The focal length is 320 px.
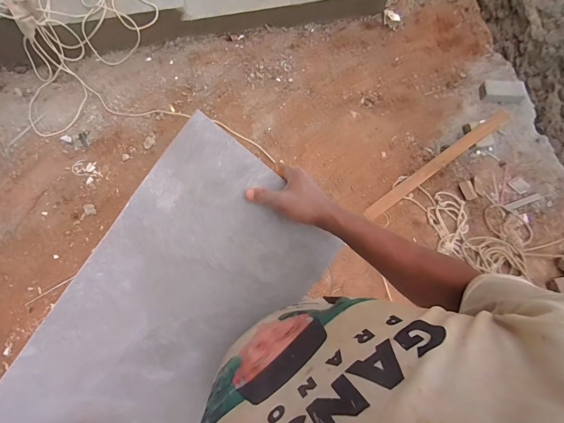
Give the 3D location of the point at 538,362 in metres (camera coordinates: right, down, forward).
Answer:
(0.148, 0.088, 0.202)

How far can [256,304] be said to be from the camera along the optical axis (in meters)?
0.554

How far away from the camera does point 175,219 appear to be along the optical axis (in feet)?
1.492

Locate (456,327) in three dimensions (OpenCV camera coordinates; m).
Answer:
(0.125, 0.085, 0.247)

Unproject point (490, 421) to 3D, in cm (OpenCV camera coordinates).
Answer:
(10.8, 11.0, 17.8)

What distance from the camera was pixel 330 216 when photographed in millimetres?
462

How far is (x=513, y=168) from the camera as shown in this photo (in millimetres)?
1878

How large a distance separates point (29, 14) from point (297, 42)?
1.427 metres

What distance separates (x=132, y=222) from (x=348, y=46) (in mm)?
1970

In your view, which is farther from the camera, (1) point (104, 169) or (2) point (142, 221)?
(1) point (104, 169)

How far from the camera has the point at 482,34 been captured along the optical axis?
2.141 meters

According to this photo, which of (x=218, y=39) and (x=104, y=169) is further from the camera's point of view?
(x=218, y=39)

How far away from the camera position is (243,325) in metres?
0.556

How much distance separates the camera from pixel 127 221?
1.408 ft

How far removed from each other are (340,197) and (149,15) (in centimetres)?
142.3

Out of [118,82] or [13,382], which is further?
[118,82]

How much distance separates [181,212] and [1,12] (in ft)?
5.892

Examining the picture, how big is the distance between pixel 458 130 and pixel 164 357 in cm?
188.4

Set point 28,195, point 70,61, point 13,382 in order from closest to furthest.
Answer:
point 13,382, point 28,195, point 70,61

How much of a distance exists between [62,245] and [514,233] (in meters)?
2.213

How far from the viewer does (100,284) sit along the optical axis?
0.435 metres

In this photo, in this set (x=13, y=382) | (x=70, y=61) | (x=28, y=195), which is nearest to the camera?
(x=13, y=382)

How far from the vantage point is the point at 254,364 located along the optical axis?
330 mm
